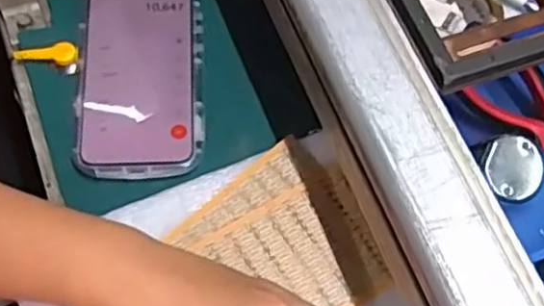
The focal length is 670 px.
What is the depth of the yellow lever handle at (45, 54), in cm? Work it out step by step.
Opposite edges: (13, 61), (78, 49)
Real span ≈ 4.4 cm
Apparent span = √((78 - 13)² + (61 - 49)²) = 66 px
Distance from the camera = focal length × real span / apparent span = 670 × 4.4 / 66 = 44.7 cm
